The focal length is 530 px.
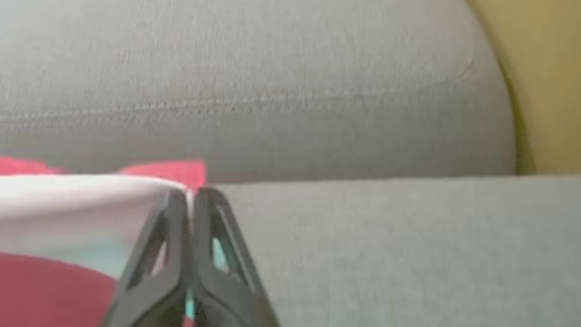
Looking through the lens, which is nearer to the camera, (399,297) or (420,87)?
(399,297)

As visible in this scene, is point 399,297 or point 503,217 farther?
point 503,217

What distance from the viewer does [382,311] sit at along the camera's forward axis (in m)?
0.20

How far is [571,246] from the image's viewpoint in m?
0.23

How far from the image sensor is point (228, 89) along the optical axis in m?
0.41

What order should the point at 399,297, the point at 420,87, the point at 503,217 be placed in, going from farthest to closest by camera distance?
the point at 420,87, the point at 503,217, the point at 399,297

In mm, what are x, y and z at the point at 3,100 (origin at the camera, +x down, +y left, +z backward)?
(-54, 243, -419)

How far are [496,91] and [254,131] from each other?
0.603ft

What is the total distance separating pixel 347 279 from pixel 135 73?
280 mm

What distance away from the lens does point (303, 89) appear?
0.41 metres

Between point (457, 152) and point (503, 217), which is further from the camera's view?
point (457, 152)

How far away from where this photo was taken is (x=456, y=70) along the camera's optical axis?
0.42 m

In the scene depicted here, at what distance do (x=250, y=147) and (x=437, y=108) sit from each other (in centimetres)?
13.8

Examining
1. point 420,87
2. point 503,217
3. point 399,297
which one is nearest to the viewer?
point 399,297

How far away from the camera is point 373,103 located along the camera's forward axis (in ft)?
1.33

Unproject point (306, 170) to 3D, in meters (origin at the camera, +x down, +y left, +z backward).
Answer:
(0.005, -0.011, -0.408)

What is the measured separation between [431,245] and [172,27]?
310 millimetres

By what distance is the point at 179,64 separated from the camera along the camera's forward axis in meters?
0.42

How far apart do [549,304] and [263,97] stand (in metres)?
0.25

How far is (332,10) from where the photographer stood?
46.0 cm

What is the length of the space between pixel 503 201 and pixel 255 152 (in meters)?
0.19

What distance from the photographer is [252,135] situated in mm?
404

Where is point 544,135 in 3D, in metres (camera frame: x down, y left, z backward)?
(-0.020, -0.182, -0.430)
